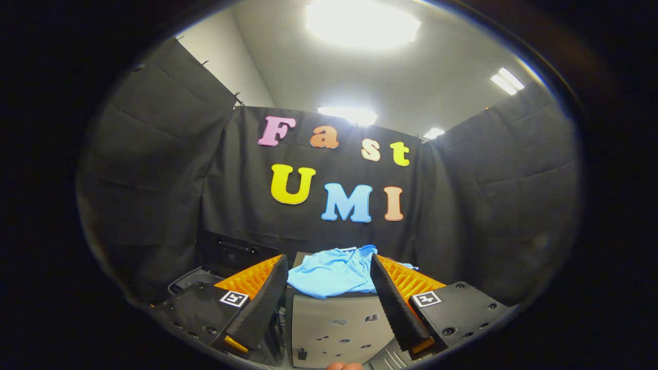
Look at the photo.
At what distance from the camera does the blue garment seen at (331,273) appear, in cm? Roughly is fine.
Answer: 38 cm.
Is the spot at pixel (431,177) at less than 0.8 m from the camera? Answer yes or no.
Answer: No.
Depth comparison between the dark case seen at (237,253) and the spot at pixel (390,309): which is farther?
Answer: The dark case seen at (237,253).
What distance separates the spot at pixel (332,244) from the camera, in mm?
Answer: 1098 mm.
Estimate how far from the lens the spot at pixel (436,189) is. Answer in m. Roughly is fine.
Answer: 1.11 m.
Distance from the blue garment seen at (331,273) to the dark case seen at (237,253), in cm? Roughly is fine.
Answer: 40 cm.
